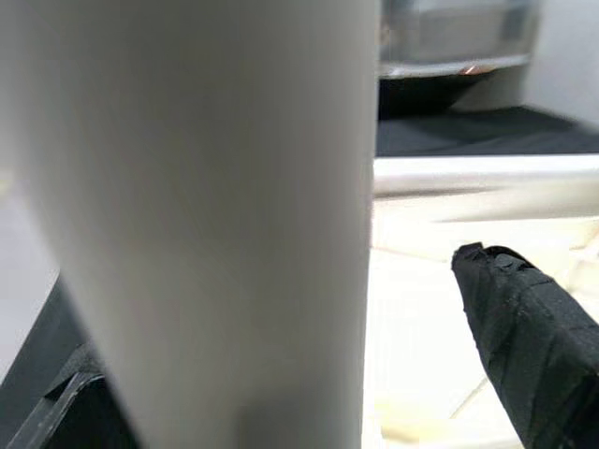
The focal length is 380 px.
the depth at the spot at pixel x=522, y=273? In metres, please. Approximately 0.079m.
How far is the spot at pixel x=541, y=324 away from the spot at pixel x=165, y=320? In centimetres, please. approx 6.5cm
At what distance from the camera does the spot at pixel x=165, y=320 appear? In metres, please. About 0.062m.
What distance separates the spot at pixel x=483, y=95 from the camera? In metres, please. The depth is 0.845m.
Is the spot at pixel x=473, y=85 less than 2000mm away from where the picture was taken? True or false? true
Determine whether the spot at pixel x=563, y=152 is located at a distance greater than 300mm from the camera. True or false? true
